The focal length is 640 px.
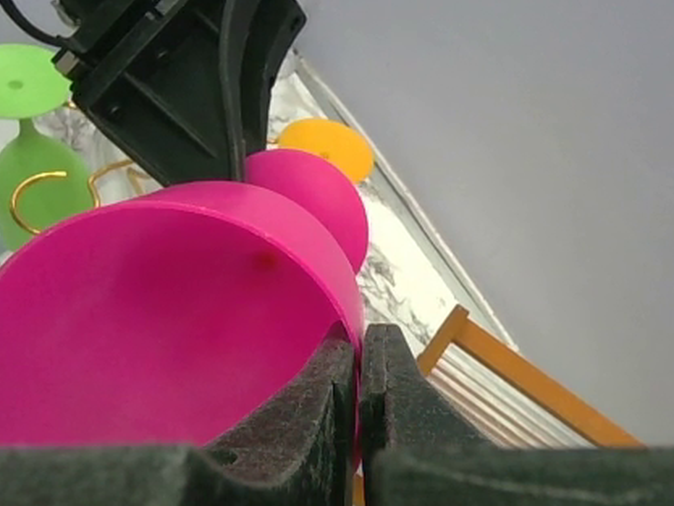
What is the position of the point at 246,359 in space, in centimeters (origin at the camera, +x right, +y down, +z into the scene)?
(-2.6, 3.1, 18.7)

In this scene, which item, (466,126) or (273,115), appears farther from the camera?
(273,115)

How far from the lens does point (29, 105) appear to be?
1.473ft

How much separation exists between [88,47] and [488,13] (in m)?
0.565

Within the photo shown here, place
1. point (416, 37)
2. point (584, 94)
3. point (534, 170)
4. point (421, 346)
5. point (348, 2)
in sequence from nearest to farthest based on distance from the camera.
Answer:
point (584, 94)
point (534, 170)
point (421, 346)
point (416, 37)
point (348, 2)

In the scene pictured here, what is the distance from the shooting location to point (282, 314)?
7.28 inches

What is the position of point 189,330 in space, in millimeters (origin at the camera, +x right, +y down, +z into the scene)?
(-41, 22, 185)

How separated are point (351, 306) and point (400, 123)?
0.807m

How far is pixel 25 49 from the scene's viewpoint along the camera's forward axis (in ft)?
1.571

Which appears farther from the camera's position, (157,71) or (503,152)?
(503,152)

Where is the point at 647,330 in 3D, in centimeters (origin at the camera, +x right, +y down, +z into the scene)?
(33.2, 8.3, 65.3)

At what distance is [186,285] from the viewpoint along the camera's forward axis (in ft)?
0.592

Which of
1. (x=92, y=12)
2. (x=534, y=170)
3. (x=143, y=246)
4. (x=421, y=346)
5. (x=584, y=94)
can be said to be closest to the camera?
(x=143, y=246)

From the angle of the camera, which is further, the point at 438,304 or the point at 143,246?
the point at 438,304

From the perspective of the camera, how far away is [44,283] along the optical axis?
14.4 centimetres

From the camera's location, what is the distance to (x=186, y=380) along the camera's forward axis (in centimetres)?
18.4

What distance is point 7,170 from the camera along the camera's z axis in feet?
1.680

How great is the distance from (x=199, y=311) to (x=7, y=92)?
35.0 cm

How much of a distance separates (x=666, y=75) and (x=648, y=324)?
10.17 inches

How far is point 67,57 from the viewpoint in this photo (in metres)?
0.265

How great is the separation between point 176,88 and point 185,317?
129 millimetres

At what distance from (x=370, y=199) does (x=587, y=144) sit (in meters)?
0.338

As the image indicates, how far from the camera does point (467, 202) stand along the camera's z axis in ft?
2.755
